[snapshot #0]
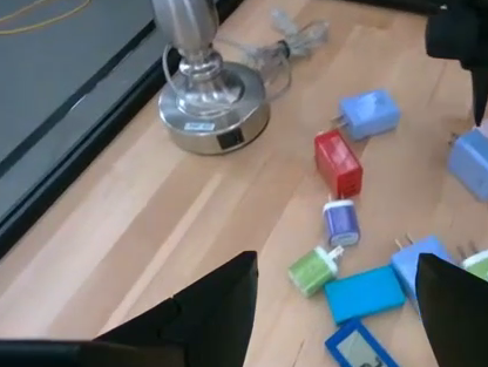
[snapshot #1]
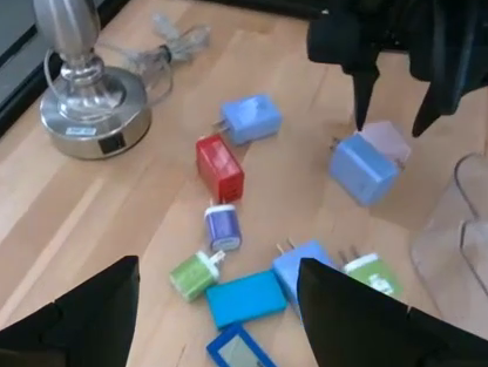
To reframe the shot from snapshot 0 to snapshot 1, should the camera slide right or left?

Right

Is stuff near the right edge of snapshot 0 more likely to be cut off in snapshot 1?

No

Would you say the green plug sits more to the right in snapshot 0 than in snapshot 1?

Yes

